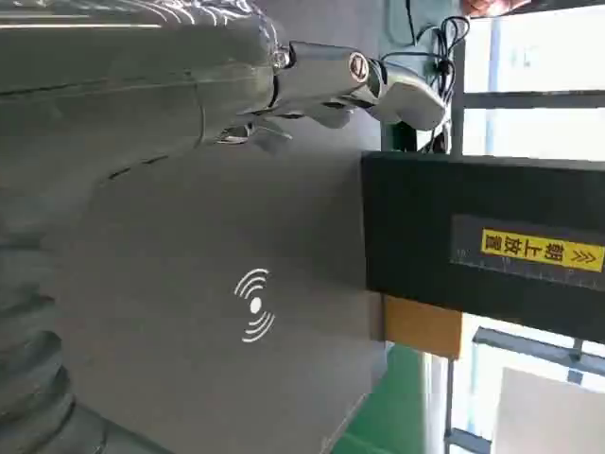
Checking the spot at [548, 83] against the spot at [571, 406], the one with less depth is the spot at [571, 406].
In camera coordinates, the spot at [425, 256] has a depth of 1.2 feet.
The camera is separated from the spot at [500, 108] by 6.1 feet.
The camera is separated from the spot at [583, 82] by 5.3 feet.
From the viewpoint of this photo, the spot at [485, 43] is 6.0 feet away.
